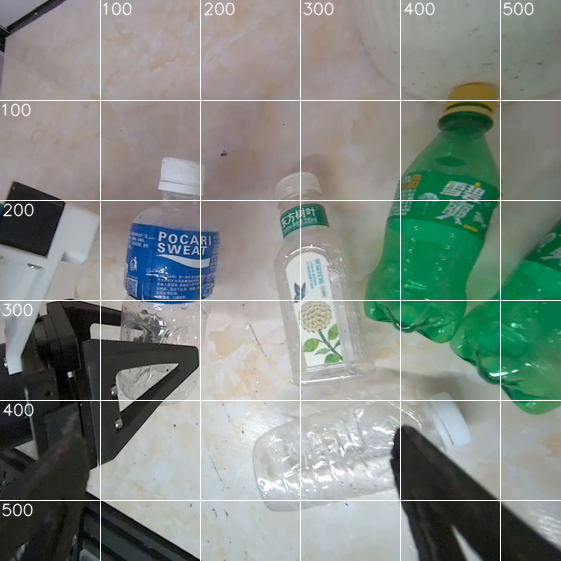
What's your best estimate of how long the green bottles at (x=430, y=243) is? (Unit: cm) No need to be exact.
16cm
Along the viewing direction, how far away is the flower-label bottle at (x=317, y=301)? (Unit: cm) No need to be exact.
23cm
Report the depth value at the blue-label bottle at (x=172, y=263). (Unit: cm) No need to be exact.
20cm
